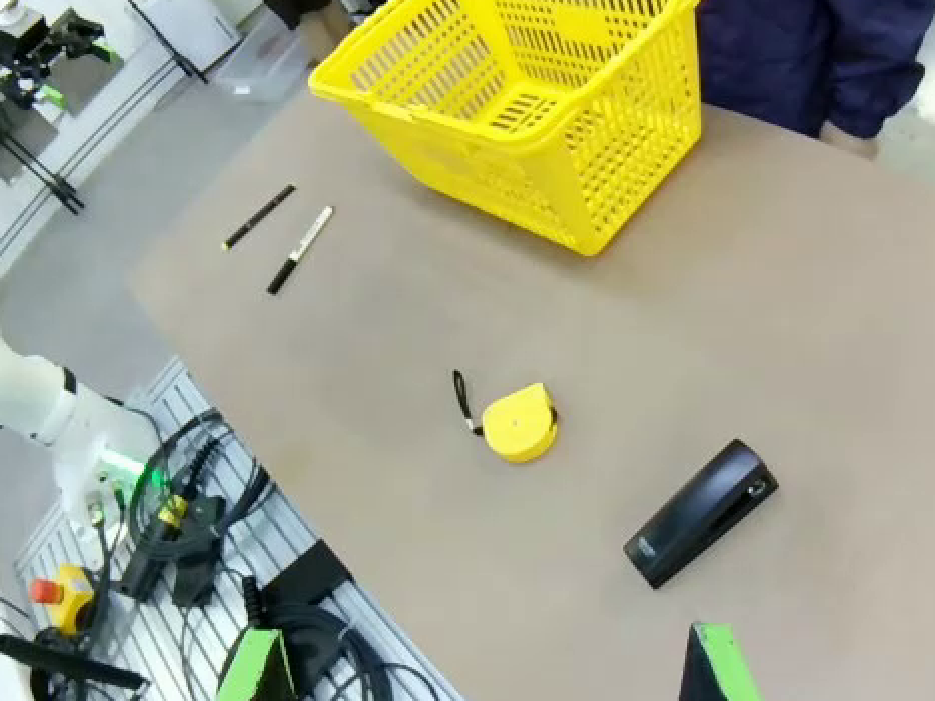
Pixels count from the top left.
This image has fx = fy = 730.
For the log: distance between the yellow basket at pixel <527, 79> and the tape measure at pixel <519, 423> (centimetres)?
47.9 centimetres.
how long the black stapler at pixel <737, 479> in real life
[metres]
0.110 metres.
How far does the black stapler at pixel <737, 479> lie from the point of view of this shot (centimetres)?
46.4 centimetres.
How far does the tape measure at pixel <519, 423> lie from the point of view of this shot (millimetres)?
593 millimetres.
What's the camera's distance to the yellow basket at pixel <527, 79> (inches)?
32.5 inches.
